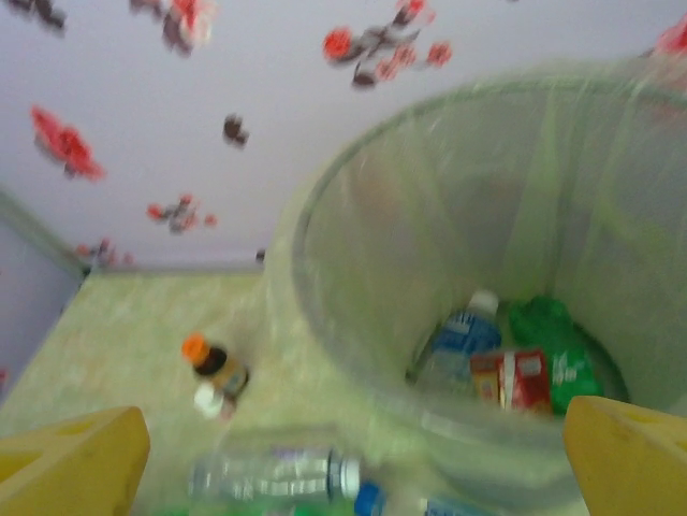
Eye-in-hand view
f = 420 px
From where the picture was taken, the bin at pixel 322,226 is about 280 millimeters away.
From where the picture was taken, pixel 627,23 is about 343 millimeters away.
From where the picture was taken, pixel 163,56 is about 445 millimeters away.
From where the picture was taken, pixel 147,62 is about 455 millimeters away.
From where the picture was taken, pixel 242,461 is about 417 millimeters away.
From where the picture was taken, pixel 615,418 is about 76 millimeters away.
Looking through the camera, pixel 462,57 is about 389 millimeters away.
The camera is separated from pixel 44,315 by 754 millimeters.
